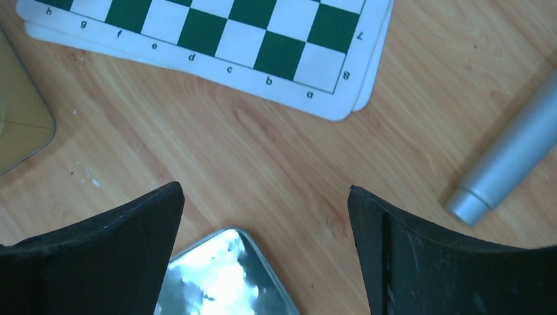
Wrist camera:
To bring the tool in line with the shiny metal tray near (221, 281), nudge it left.
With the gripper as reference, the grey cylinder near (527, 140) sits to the right.
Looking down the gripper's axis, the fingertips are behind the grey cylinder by 6.0 cm.
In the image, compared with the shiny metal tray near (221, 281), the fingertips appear higher.
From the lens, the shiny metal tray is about 24.7 cm away.
